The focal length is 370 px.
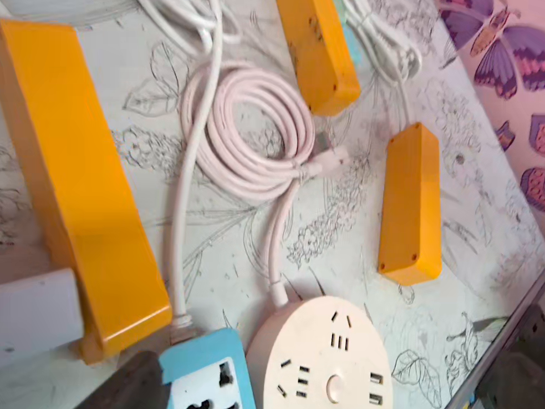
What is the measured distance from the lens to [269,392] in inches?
9.14

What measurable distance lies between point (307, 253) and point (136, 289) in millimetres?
146

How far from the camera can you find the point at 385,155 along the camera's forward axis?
0.401 metres

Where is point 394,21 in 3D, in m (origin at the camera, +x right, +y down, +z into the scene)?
(0.184, -0.259, 0.520)

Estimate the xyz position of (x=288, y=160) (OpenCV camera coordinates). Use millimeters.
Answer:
(14, -35, 312)

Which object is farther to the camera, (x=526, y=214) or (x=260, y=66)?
(x=526, y=214)

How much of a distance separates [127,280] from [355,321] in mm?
162

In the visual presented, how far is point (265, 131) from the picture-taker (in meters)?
0.320

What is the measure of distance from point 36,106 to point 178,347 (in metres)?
0.128

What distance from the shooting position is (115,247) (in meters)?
0.190

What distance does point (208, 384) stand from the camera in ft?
0.703

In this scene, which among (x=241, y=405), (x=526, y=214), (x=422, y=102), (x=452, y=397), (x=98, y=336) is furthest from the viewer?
(x=526, y=214)

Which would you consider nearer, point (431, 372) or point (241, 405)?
point (241, 405)

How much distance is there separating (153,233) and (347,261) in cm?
16.0

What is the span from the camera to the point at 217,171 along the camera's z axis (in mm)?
282

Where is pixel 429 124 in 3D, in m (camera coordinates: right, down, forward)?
(0.217, -0.103, 0.478)

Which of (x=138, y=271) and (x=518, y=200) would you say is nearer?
(x=138, y=271)

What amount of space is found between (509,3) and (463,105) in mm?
211

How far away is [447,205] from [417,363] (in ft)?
0.626

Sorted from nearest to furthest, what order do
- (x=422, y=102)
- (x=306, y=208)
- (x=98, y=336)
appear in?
1. (x=98, y=336)
2. (x=306, y=208)
3. (x=422, y=102)

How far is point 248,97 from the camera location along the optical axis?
1.044 ft

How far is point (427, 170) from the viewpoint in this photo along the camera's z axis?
14.24 inches

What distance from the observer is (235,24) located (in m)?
0.338
